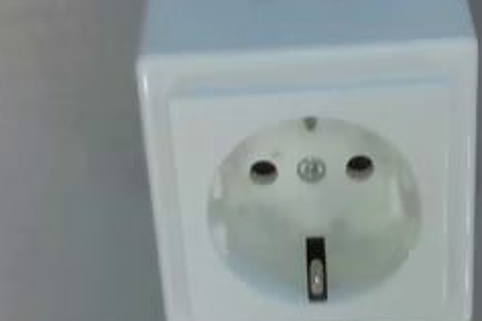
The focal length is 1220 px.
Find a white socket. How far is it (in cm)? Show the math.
Pixel: (308, 90)
Opposite edges: (146, 154), (475, 139)
Span in the image = √((475 − 146)² + (154 − 139)²) = 329 px
Real span ≈ 5.9 cm
Depth = focal length × real span ÷ span in the image = 1220 × 5.9 ÷ 329 = 21.9 cm
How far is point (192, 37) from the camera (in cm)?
22.2
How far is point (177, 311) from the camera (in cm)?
23.8
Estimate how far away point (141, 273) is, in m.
0.292
